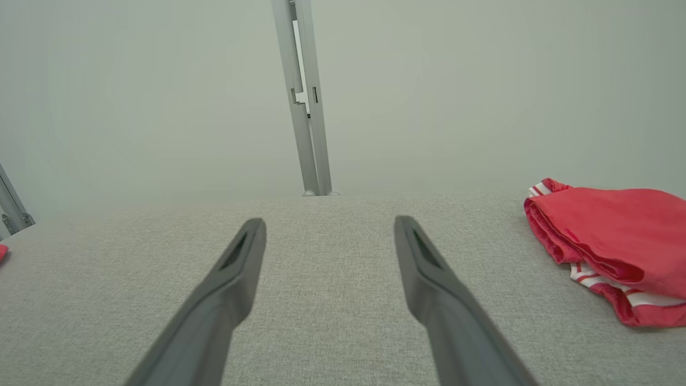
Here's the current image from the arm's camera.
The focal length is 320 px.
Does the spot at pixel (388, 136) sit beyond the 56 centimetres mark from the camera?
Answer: yes
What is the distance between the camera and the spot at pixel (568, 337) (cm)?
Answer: around 24.3 centimetres
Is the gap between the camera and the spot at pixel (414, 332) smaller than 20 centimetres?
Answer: no
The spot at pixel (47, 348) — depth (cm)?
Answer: around 26.5 centimetres
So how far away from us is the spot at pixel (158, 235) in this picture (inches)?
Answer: around 17.0 inches
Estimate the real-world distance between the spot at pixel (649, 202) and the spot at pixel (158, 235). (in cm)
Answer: around 57.7 centimetres
